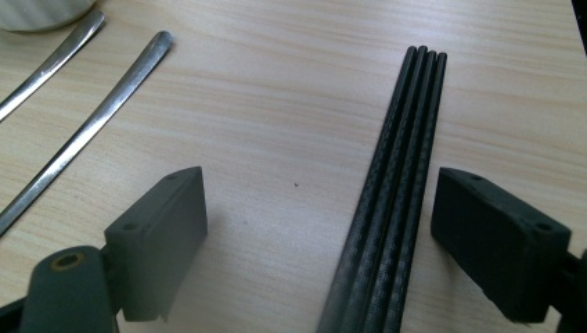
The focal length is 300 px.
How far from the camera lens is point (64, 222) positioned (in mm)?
105

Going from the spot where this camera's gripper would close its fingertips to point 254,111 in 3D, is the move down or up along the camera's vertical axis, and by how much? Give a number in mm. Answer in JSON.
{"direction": "up", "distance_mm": 30}

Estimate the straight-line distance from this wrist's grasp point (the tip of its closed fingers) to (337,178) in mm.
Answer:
8

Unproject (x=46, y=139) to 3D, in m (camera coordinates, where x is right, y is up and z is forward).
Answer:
(-0.100, 0.011, 0.122)

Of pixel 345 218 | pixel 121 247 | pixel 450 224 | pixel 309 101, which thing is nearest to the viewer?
pixel 121 247

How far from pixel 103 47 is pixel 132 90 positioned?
36 millimetres

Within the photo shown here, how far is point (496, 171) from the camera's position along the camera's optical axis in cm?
11.4

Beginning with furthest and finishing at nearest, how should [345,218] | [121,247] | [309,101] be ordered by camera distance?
[309,101] → [345,218] → [121,247]

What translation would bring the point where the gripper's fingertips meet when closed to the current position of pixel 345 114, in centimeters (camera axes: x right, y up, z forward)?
(1.3, 2.8, 1.5)

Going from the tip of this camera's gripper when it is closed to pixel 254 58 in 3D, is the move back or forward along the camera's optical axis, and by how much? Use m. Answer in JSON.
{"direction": "forward", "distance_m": 0.031}

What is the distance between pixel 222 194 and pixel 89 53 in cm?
10.5

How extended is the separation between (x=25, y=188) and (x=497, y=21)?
0.228 meters

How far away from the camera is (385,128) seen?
12.2 centimetres

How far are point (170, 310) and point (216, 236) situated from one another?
0.084 feet

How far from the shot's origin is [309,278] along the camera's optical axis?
3.77 inches

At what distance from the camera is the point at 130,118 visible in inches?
4.98

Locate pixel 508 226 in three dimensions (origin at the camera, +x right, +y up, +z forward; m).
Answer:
(0.045, -0.013, 0.062)

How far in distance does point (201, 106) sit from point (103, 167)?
4.5 cm

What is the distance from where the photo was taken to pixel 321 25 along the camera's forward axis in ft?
0.510

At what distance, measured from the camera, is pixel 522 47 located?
0.147 meters

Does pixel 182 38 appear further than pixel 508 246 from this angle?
Yes

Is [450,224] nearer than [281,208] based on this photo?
Yes

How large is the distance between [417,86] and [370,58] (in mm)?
27

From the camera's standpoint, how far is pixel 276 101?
13.1 cm

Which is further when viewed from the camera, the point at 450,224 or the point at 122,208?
the point at 122,208

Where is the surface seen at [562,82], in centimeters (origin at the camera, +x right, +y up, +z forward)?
(12.3, 3.8, 13.6)

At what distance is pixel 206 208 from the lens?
0.351ft
